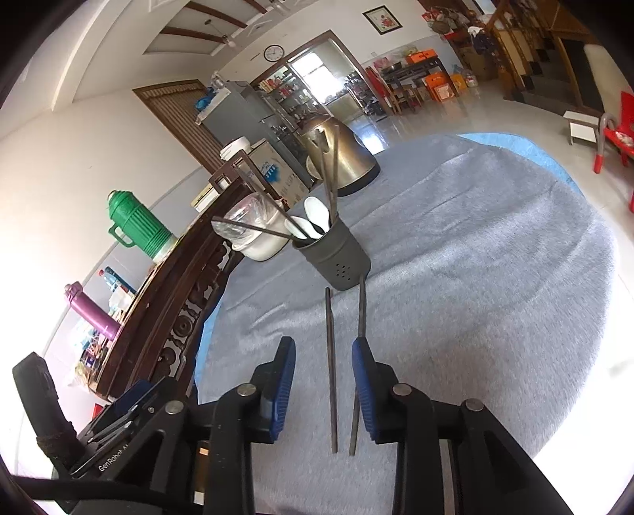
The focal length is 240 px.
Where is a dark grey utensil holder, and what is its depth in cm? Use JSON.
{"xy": [337, 256], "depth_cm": 32.5}
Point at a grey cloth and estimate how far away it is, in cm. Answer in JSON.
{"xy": [489, 279], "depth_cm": 22.6}
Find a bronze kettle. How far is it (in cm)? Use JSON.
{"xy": [357, 170], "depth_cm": 55.0}
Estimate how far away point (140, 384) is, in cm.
19.4
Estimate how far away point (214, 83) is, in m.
1.99
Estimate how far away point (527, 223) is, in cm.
22.3
